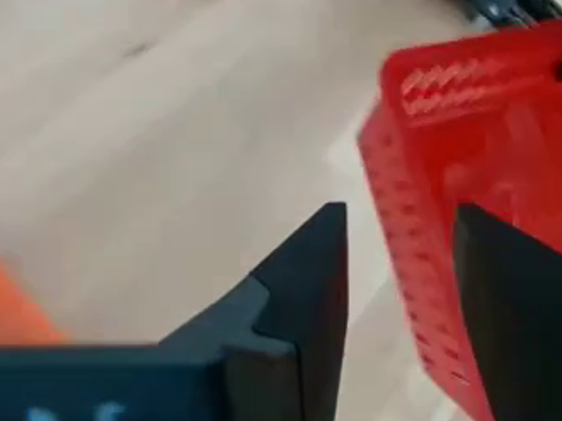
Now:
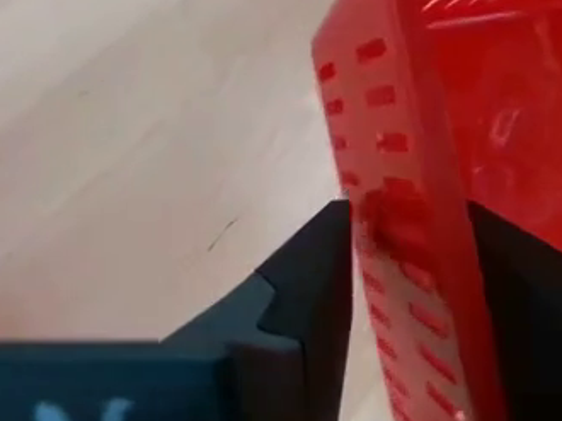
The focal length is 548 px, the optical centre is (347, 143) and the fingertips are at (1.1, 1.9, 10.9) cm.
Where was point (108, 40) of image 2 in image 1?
[165, 113]
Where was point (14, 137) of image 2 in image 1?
[99, 187]
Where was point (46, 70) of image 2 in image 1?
[120, 138]
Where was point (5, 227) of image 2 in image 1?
[97, 252]
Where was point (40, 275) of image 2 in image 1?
[125, 288]
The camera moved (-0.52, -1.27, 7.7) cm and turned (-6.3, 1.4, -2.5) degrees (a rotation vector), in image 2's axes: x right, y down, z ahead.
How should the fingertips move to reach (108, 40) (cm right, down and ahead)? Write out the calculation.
In image 1: (165, 113)
Lens distortion: small
Corrected for the turn = (165, 113) rotated by (6.3, -1.4, 2.5) degrees = (150, 43)
Parallax in x = 150 − 108 = 42 px
Pixels from centre = 150 − 347 = -197 px
Depth = (focal length × move right − pixels from centre × move ahead) / parallax = (548 × (-0.52) − (-197) × 7.7) / 42 = (-284.96 − (-1516.9)) / 42 = 1231.94 / 42 = 29.3 cm
Right of the camera = (x − centre x) × depth / focal length = (108 − 347) × 29.3 / 548 = -12.8 cm
Down from the camera = (y − centre y) × depth / focal length = (40 − 143) × 29.3 / 548 = -5.5 cm
From the fingertips = (right, down, depth) − fingertips = (-12.8, -5.5, 29.3) − (1.1, 1.9, 10.9) = (-13.9, -7.4, 18.4) cm
Between the fingers? no
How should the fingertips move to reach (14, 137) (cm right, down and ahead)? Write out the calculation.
In image 1: (99, 187)
Lens distortion: small
Corrected for the turn = (99, 187) rotated by (6.3, -1.4, 2.5) degrees = (83, 116)
Parallax in x = 83 − 14 = 69 px
Pixels from centre = 83 − 347 = -264 px
Depth = (focal length × move right − pixels from centre × move ahead) / parallax = (548 × (-0.52) − (-264) × 7.7) / 69 = (-284.96 − (-2032.8)) / 69 = 1747.84 / 69 = 25.3 cm
Right of the camera ≈ -15.6 cm
Down from the camera ≈ -0.3 cm
From the fingertips = (right, down, depth) − fingertips = (-15.6, -0.3, 25.3) − (1.1, 1.9, 10.9) = (-16.7, -2.2, 14.4) cm
Between the fingers? no
